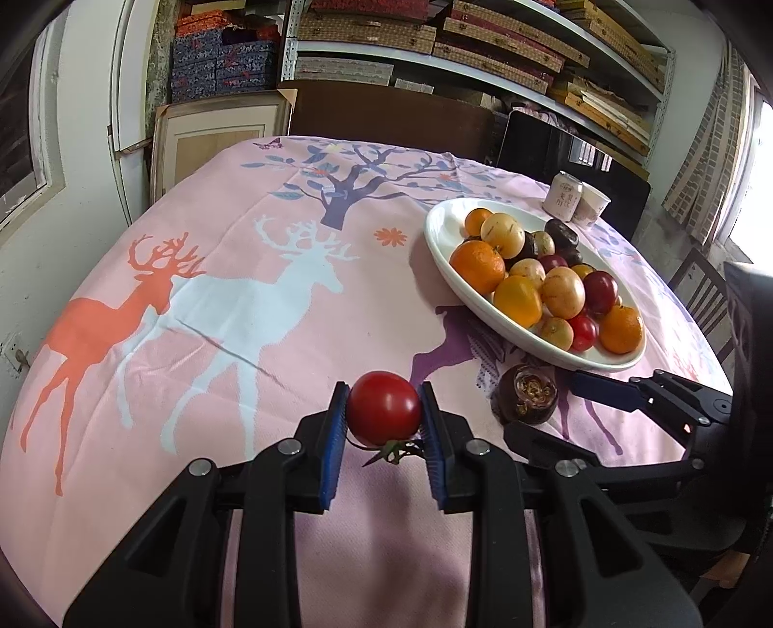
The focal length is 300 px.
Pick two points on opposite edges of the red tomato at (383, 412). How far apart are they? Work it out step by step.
True size ≈ 2.7 cm
Edge pixels: (371, 371), (392, 440)
Size in the image = √((392 − 371)² + (440 − 371)²) = 72 px
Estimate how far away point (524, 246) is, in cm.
25.0
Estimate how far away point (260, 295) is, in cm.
19.6
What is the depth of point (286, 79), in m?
0.868
